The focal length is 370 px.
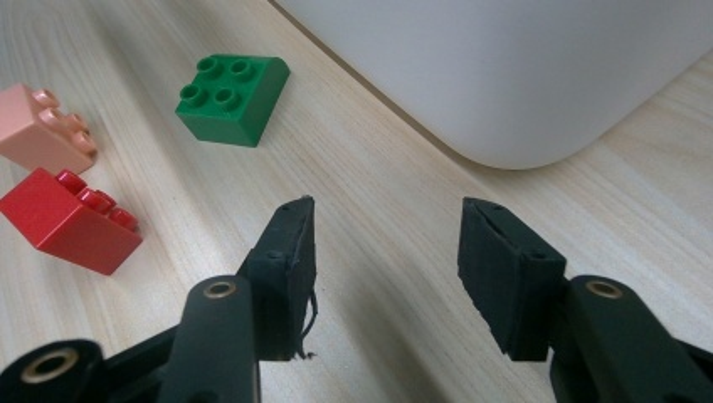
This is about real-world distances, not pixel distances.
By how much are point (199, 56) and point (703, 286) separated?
237 millimetres

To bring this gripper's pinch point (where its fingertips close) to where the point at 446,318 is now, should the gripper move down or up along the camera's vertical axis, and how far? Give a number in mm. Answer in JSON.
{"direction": "down", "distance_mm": 29}

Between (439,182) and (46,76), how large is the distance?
23.4cm

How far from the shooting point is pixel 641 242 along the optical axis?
0.394 feet

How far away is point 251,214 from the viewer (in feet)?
0.483

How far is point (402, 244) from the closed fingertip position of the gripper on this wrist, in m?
0.022

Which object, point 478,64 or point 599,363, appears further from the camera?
point 478,64

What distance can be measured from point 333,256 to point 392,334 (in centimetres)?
3.4

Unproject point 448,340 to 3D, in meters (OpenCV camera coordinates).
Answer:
(0.029, 0.043, 0.115)

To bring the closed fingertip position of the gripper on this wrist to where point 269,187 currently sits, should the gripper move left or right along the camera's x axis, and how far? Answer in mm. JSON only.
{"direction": "left", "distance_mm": 44}

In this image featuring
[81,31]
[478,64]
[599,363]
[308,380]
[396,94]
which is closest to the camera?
[599,363]

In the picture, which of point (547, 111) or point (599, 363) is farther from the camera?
point (547, 111)

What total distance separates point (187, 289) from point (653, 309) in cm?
15.6

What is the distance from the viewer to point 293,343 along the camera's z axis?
0.072 meters

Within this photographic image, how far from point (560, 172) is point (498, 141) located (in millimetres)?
39

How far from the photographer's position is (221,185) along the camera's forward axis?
15.6cm

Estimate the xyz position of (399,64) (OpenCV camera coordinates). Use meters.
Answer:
(0.016, -0.048, 0.127)

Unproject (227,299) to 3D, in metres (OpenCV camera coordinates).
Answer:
(-0.022, 0.017, 0.064)

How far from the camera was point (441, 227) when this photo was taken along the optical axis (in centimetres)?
13.3

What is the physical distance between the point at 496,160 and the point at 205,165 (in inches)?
4.76

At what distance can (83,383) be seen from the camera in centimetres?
4.9

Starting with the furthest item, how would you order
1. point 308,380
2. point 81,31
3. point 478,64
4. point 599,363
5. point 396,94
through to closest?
point 81,31
point 396,94
point 308,380
point 478,64
point 599,363

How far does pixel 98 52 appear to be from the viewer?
0.215 meters

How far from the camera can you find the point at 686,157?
0.132 meters

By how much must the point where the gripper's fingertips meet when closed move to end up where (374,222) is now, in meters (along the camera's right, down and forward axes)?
(-0.002, -0.001, 0.025)

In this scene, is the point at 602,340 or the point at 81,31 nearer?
the point at 602,340

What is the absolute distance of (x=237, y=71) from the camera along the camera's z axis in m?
0.160
